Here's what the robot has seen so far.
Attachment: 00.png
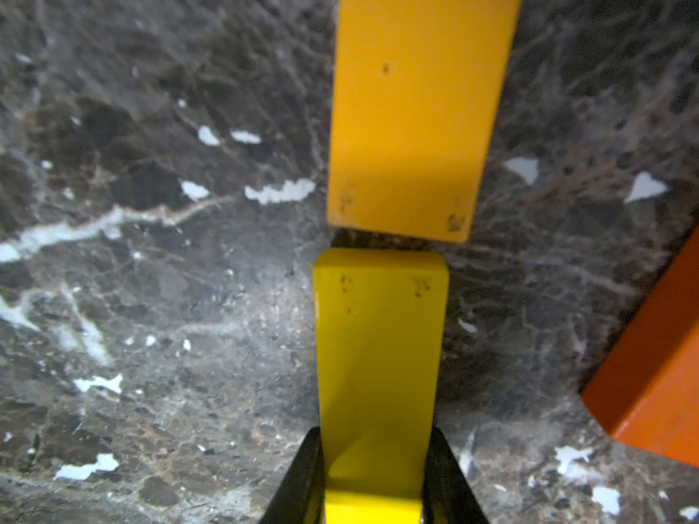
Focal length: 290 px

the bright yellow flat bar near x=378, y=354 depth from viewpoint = 2.7in
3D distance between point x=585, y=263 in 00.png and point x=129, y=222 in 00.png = 4.7in
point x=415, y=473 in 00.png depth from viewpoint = 3.1in
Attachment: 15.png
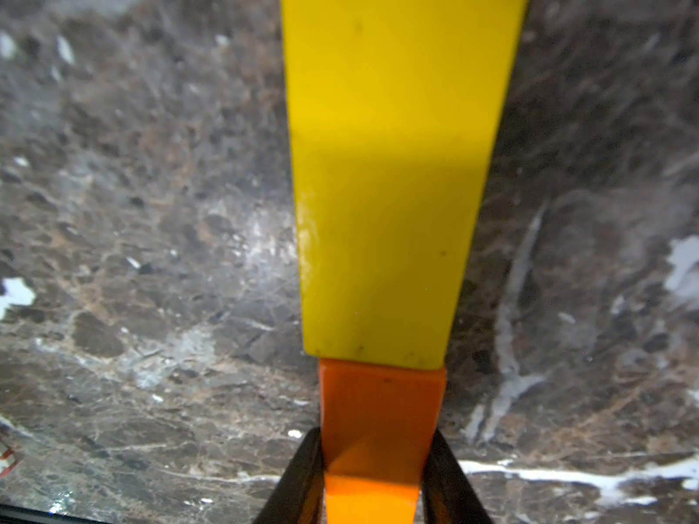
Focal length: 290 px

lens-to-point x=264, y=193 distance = 2.6in
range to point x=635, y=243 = 2.2in
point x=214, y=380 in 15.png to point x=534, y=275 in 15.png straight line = 3.8in
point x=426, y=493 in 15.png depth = 3.1in
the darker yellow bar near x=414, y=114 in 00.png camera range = 2.0in
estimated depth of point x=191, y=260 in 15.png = 3.0in
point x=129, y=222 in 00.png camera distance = 3.3in
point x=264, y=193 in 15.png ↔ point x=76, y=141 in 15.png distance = 1.6in
